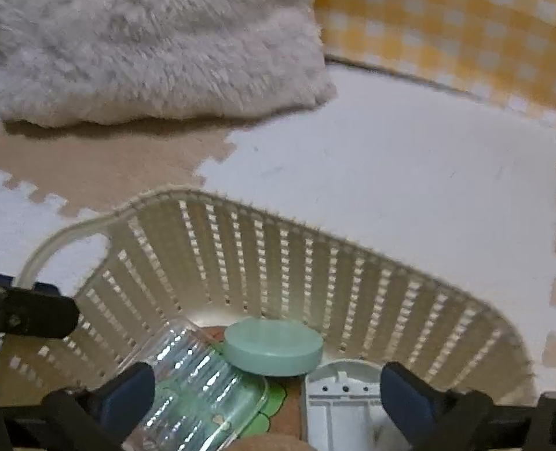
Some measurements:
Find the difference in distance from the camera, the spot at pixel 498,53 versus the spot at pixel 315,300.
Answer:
138 millimetres
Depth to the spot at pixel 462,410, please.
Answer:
78 millimetres
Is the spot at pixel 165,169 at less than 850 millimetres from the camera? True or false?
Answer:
true
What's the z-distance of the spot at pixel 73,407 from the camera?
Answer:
78 millimetres
